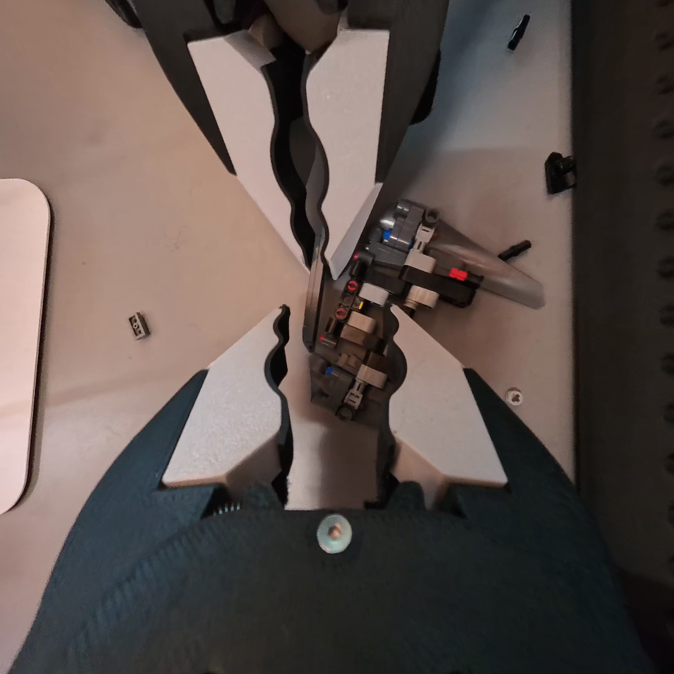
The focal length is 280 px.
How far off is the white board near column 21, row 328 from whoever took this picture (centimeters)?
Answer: Approx. 18.9 cm.
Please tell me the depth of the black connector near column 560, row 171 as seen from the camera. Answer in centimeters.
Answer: Approx. 15.1 cm.
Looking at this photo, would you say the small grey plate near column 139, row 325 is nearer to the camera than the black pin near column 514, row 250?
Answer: No.
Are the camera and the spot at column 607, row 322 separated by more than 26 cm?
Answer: No.
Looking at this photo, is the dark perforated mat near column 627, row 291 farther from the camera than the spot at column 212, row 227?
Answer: No.
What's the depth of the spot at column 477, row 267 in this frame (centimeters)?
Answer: Approx. 15.2 cm.
